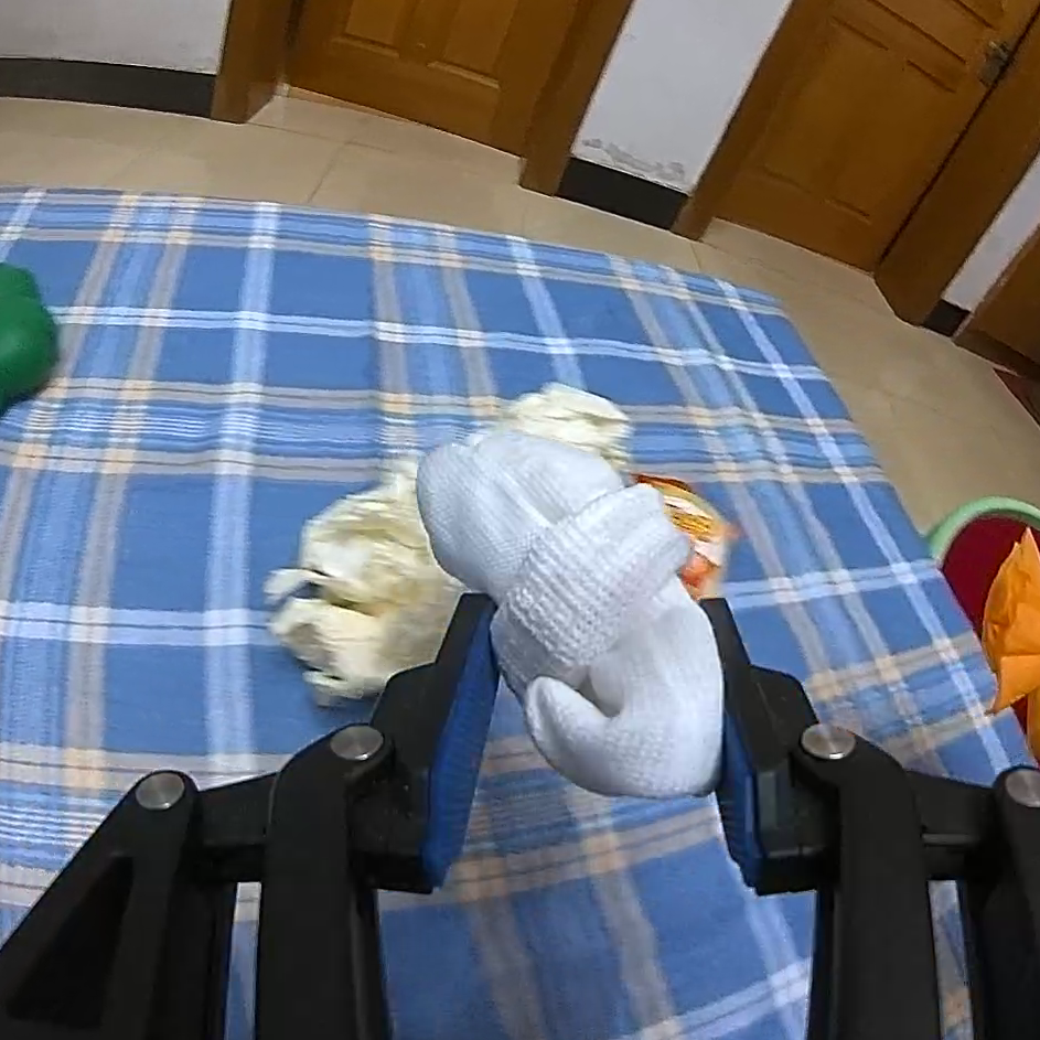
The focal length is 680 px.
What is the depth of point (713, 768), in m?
0.09
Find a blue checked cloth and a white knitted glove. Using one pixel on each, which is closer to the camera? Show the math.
Blue checked cloth: pixel (558, 987), depth ≈ 14.4 cm
White knitted glove: pixel (608, 654), depth ≈ 9.9 cm
Compare the depths: 9.9 < 14.4
Closer to the camera: white knitted glove
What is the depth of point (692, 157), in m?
1.71
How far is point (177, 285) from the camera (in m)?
0.27
